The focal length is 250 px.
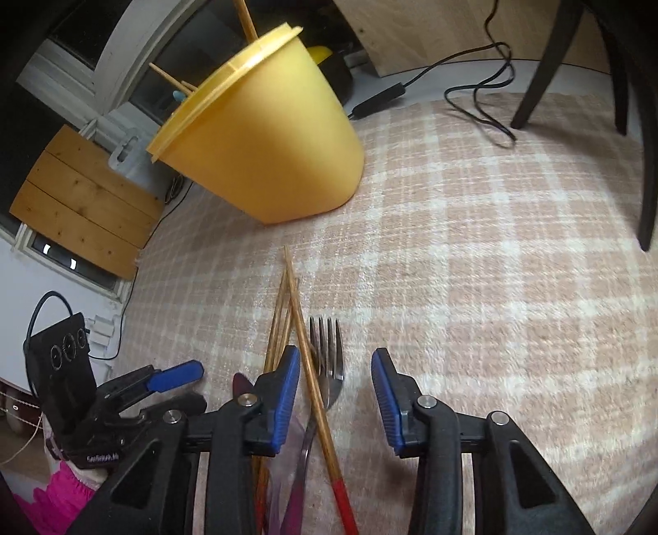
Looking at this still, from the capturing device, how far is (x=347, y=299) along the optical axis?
16.9cm

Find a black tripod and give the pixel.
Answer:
(552, 61)

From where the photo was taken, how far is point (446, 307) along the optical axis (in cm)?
13.3

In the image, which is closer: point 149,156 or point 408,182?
point 408,182

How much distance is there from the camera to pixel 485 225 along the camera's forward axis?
13.6 centimetres

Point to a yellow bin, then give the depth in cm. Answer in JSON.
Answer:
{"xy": [263, 152], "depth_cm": 14.4}

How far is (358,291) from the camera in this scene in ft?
0.548

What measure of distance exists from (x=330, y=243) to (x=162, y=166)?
683mm

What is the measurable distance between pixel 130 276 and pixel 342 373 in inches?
24.93

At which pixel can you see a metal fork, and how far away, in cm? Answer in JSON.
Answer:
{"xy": [329, 361], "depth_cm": 15.4}

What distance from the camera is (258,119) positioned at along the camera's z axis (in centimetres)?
11.8

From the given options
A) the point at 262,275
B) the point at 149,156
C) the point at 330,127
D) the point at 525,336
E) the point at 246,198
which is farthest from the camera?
the point at 149,156

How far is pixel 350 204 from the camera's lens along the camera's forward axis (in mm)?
201

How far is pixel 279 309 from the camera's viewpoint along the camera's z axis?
0.196 meters

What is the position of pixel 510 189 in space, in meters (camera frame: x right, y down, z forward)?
(0.124, -0.067, 0.133)

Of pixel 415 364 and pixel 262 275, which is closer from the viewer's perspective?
pixel 415 364

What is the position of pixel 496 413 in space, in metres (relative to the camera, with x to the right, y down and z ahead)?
(0.058, 0.044, 0.066)

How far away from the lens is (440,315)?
0.438ft

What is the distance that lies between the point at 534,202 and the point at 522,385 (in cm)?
11.5

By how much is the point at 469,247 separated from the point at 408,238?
42 mm
